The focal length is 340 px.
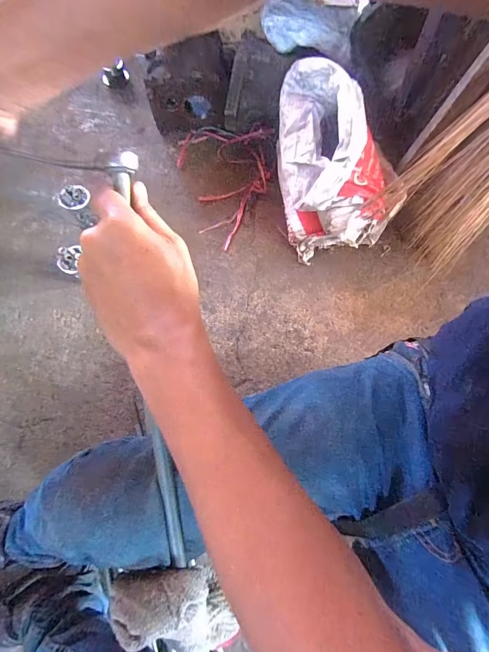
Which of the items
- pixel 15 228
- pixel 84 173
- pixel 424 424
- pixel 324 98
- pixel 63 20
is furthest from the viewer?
pixel 84 173

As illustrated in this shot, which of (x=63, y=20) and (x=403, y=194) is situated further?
(x=403, y=194)

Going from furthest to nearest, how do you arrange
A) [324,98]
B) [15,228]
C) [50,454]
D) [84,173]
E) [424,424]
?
1. [84,173]
2. [15,228]
3. [324,98]
4. [50,454]
5. [424,424]

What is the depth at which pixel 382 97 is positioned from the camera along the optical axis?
2.906ft

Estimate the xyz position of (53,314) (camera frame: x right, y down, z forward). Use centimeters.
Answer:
(-46.6, -2.7, 82.3)

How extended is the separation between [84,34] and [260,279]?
0.63m

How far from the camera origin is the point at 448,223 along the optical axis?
2.589 ft

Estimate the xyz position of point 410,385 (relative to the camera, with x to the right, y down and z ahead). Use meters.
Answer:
(0.194, 0.069, 0.395)

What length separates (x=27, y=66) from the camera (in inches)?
9.67

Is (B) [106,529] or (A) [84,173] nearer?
(B) [106,529]

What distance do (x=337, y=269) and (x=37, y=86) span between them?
710mm

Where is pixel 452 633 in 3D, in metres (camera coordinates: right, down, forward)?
(0.190, 0.281, 0.308)

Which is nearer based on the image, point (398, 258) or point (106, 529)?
point (106, 529)

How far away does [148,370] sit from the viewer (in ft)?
0.68

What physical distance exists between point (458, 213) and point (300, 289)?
0.39 m

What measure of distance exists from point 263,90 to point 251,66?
65mm

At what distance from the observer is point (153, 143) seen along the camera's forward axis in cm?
102.7

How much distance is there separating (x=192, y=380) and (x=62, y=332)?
729mm

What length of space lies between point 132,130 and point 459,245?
990mm

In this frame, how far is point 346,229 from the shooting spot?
0.78 metres

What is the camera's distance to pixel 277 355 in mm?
764

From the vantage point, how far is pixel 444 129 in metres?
0.74

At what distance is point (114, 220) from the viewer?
215 mm
